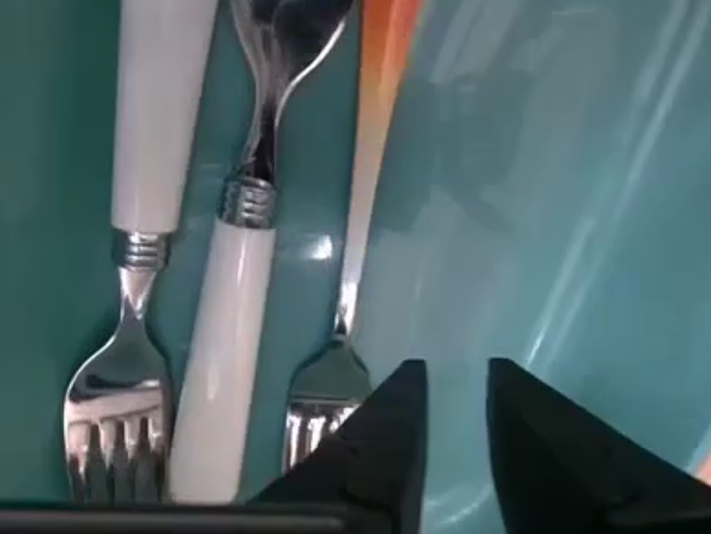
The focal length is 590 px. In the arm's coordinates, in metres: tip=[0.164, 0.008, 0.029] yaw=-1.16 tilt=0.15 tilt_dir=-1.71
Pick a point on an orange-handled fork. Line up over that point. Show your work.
Orange-handled fork: at (366, 189)
Where the gripper would land: (428, 290)
Gap right in the picture: about -0.014 m
Gap up in the picture: about 0.027 m
Picture right, in the arm's axes = (cos(yaw), sin(yaw)) = (cos(-1.16), sin(-1.16)) = (0.399, -0.917)
Picture up, in the arm's axes = (-sin(yaw), cos(yaw)) = (0.917, 0.399)
Move = gap right * picture right + gap up * picture up = -0.014 * (0.399, -0.917) + 0.027 * (0.917, 0.399) = (0.019, 0.024) m
New position = tip + move = (0.164, 0.008) + (0.019, 0.024) = (0.183, 0.032) m
Length of the move = sqrt(0.019^2 + 0.024^2) = 0.031 m
Lined up before the move (within 0.02 m)? 0.031 >= 0.02, so no
